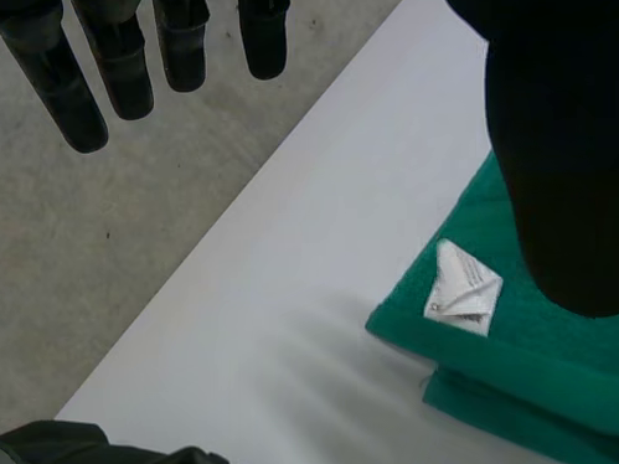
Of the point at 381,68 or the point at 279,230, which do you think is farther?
the point at 381,68

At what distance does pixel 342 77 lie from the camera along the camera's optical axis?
2.388 ft

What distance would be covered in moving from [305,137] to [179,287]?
25.9cm

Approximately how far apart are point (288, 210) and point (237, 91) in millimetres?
241

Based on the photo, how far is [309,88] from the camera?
0.735 metres

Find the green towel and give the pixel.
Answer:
(551, 376)

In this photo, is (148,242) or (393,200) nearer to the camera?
(393,200)

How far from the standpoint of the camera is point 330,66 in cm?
74.7

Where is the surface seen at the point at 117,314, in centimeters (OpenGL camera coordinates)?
(-25.9, -11.1, -63.5)

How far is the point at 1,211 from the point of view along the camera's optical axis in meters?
0.558

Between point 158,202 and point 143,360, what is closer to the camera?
point 143,360

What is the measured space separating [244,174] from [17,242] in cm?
30.8

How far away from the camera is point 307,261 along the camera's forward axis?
0.433 metres

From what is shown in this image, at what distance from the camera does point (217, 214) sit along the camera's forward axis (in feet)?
2.256

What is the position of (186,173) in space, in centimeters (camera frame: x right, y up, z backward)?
(-16.8, 8.0, -66.1)

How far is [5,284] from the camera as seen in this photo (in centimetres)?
56.7

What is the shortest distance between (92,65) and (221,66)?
0.167 m

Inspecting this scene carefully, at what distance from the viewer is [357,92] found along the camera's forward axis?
63.2cm
